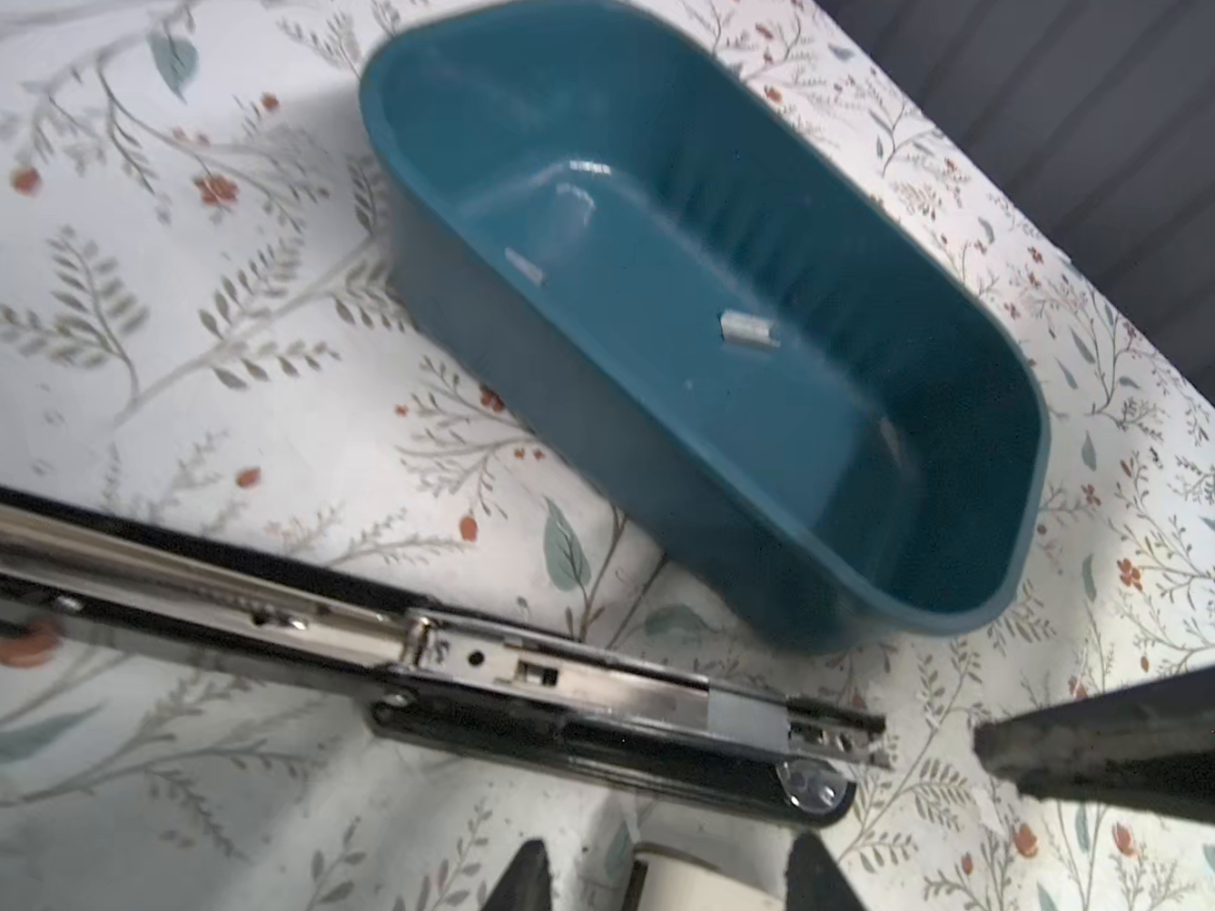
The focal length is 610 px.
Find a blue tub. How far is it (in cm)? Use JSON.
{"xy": [615, 204], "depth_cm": 28.4}
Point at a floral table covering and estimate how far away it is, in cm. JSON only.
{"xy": [124, 858], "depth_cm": 13.3}
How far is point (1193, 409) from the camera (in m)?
0.467
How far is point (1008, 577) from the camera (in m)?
0.187
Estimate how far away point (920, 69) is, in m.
0.544
